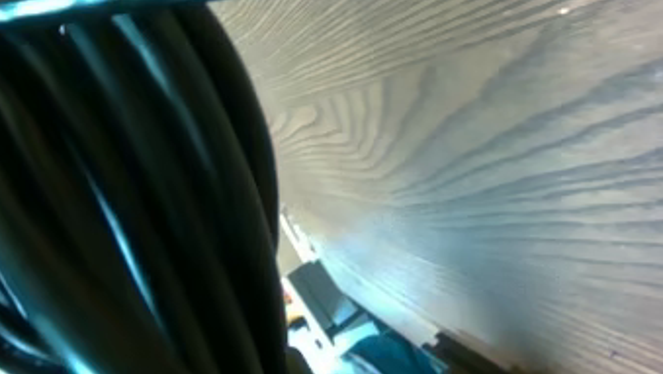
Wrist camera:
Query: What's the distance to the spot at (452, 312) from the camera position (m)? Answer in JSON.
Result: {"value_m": 0.438}
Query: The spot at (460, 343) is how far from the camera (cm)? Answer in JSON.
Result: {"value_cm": 47.0}
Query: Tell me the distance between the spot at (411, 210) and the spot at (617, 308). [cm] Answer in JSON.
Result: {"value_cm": 14.7}
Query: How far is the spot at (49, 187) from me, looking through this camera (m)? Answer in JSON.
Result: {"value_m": 0.073}
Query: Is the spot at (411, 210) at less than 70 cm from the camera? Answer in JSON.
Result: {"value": true}
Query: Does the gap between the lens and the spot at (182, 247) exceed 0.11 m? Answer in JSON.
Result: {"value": false}
